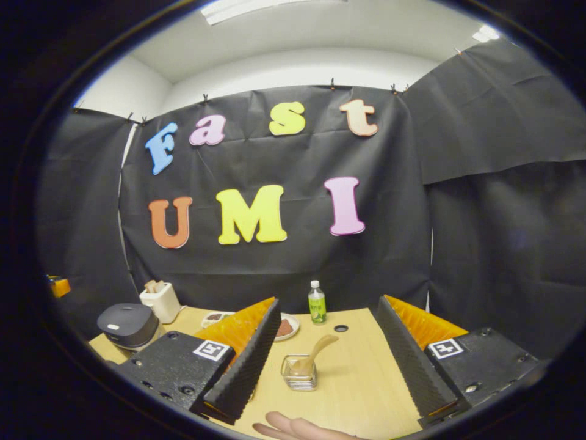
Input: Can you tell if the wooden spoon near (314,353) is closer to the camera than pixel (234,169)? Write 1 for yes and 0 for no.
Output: 1
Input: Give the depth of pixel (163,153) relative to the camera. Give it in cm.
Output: 92.7
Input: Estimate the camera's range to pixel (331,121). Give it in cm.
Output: 89.7
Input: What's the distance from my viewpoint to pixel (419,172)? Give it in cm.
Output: 81.2
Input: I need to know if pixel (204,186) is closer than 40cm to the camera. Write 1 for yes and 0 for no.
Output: 0
